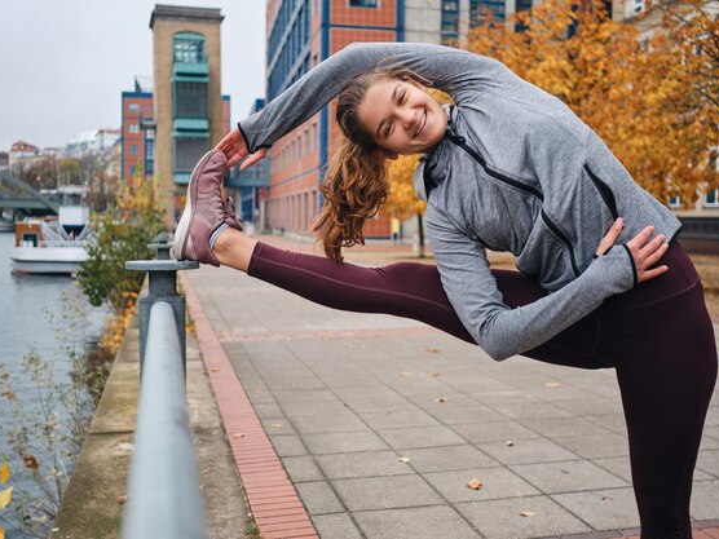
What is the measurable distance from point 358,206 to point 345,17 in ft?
130

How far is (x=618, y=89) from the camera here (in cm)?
1508

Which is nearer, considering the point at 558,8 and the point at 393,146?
the point at 393,146

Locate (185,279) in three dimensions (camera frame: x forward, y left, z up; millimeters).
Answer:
(20294, 4091, -243)

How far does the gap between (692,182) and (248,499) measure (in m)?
12.0

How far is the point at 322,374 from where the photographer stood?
7561mm

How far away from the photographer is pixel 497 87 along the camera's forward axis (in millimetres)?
2576

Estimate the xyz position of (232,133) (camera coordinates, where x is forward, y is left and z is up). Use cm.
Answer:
(271, 40, 43)

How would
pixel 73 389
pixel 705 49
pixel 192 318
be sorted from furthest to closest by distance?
1. pixel 705 49
2. pixel 192 318
3. pixel 73 389

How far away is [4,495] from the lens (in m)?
2.70

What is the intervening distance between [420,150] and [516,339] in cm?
63

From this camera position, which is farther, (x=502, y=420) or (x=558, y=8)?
(x=558, y=8)

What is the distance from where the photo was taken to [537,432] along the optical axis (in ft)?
17.5

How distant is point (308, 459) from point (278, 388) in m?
2.18

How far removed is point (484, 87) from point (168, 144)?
229ft

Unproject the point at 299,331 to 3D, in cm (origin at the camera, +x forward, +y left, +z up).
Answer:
(1077, 75, -77)

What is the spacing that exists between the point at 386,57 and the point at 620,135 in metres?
12.4

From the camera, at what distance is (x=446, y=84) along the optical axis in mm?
2695

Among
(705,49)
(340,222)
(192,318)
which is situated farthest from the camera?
(705,49)

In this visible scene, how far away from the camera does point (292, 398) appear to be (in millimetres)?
6428

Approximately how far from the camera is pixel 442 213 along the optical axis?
250 centimetres

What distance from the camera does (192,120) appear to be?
6882 centimetres

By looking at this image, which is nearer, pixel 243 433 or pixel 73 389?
pixel 243 433
